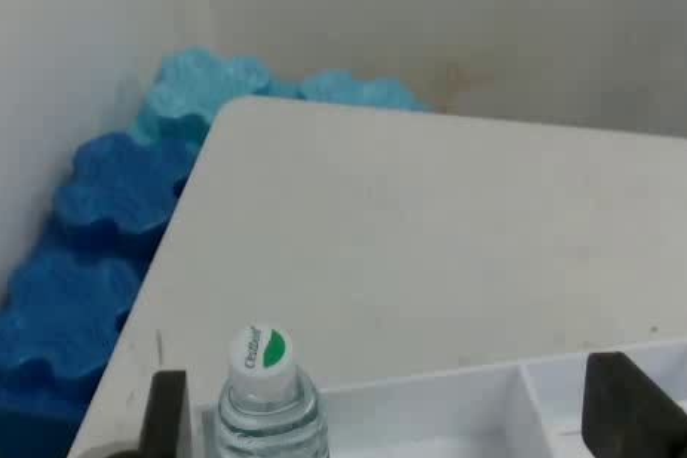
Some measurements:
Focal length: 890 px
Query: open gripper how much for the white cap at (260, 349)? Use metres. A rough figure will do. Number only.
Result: 0.03
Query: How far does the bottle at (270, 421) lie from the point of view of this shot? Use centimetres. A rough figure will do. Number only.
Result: 43
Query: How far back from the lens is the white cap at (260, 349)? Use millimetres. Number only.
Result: 420
